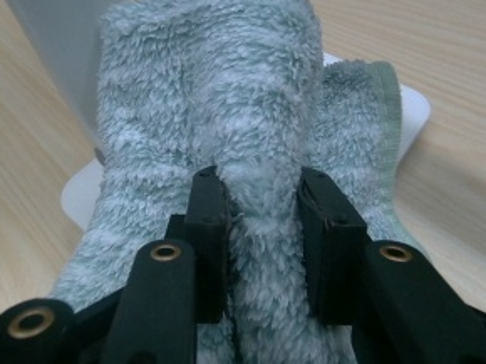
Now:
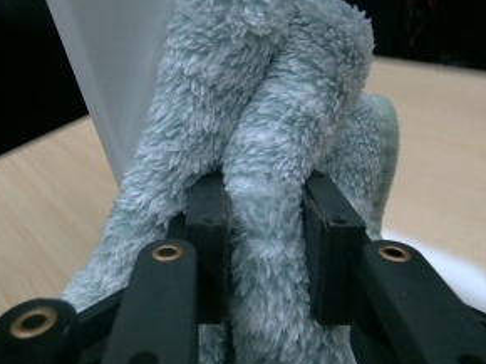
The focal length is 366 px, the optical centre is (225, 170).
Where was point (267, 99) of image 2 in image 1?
moved
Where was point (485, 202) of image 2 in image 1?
[447, 47]
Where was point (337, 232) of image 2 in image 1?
on the gripper
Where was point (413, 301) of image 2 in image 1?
on the gripper
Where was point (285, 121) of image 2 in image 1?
moved
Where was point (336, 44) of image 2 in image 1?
moved
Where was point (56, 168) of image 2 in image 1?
out of view
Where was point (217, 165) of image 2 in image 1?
moved
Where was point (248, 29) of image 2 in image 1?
moved
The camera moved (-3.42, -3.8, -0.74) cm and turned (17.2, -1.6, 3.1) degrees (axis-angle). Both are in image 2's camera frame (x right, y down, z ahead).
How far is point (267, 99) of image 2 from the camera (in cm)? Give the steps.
In image 1: it moved, so can't triangulate
Estimated depth ≈ 9.0 cm
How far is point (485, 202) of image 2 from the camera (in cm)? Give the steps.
In image 1: (447, 47)
Lens distortion: small
With the camera's turn undone = (447, 47) rotated by (-17.2, 1.6, -3.1) degrees = (444, 149)
Disparity in y = 149 − 202 = -53 px
Pixels from centre = 149 − 170 = -21 px
Depth = (focal length × move down − pixels from centre × move ahead) / disparity = (366 × (-3.8) − (-21) × (-0.74)) / (-53) = (-1390.8 − 15.54) / (-53) = -1406.34 / (-53) = 26.5 cm
